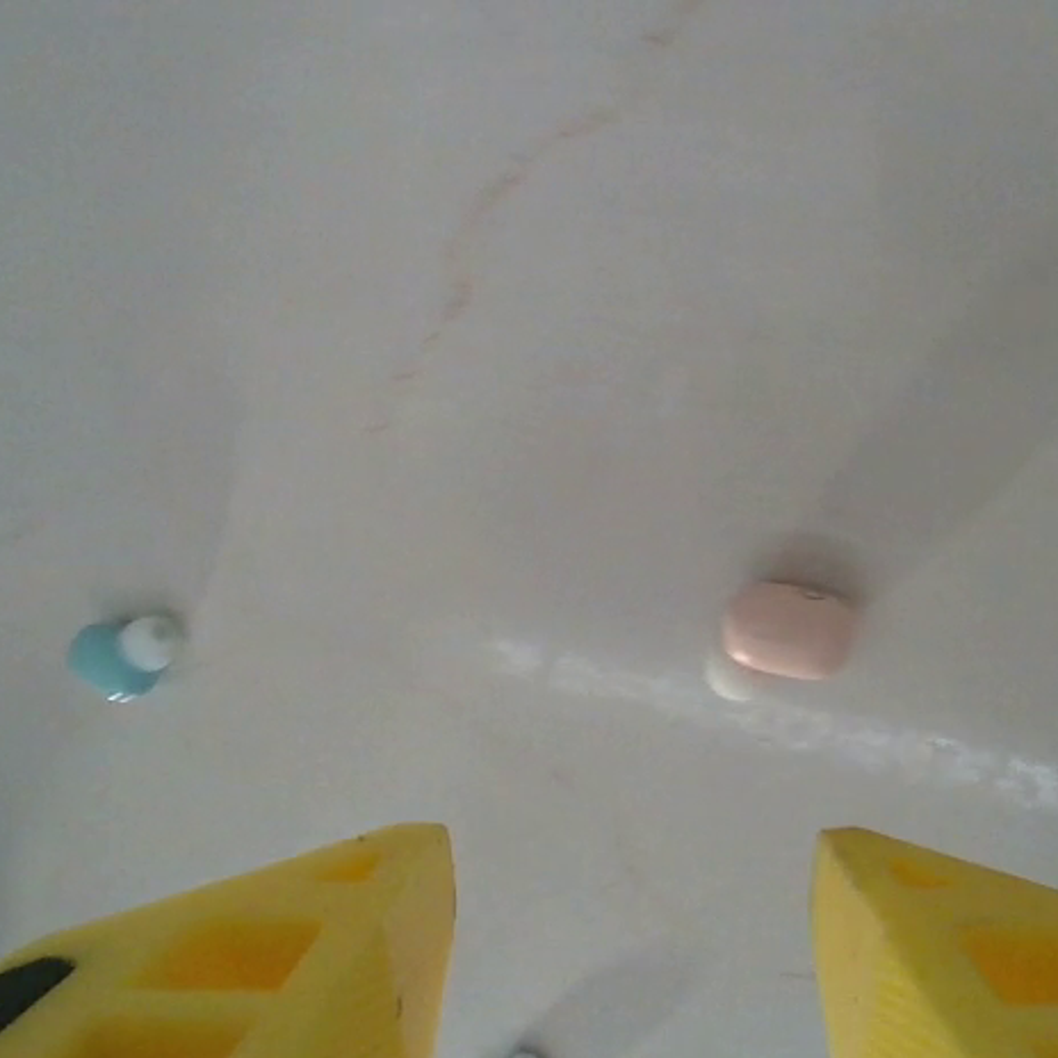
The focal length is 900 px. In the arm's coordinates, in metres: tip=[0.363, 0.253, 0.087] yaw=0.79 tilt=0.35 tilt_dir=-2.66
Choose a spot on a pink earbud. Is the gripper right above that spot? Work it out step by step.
Pink earbud: at (790, 630)
Going straight down, the gripper lands at: (763, 604)
Error right in the image ≈ 0.006 m
Error up in the image ≈ -0.004 m
Image right, in the arm's axes = (cos(yaw), sin(yaw)) = (cos(0.79), sin(0.79)) = (0.704, 0.710)
Image up, in the arm's axes = (-sin(yaw), cos(yaw)) = (-0.710, 0.704)
Move = error right × image right + error up × image up = 0.006 × (0.704, 0.710) + (-0.004) × (-0.710, 0.704) = (0.007, 0.001) m
Target = tip + move = (0.363, 0.253) + (0.007, 0.001) = (0.370, 0.254) m
Length of the move = √(0.007² + 0.001²) = 0.007 m
Lined up (within 0.02 m)? 0.007 < 0.02, so yes
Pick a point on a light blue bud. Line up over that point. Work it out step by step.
Light blue bud: at (119, 655)
Going straight down, the gripper lands at: (763, 604)
Error right in the image ≈ -0.146 m
Error up in the image ≈ -0.032 m
Image right, in the arm's axes = (cos(yaw), sin(yaw)) = (cos(0.79), sin(0.79)) = (0.704, 0.710)
Image up, in the arm's axes = (-sin(yaw), cos(yaw)) = (-0.710, 0.704)
Move = error right × image right + error up × image up = -0.146 × (0.704, 0.710) + (-0.032) × (-0.710, 0.704) = (-0.080, -0.126) m
Target = tip + move = (0.363, 0.253) + (-0.080, -0.126) = (0.283, 0.127) m
Length of the move = √((-0.080)² + (-0.126)²) = 0.149 m
Lined up before the move (within 0.02 m)? 0.149 ≥ 0.02, so no
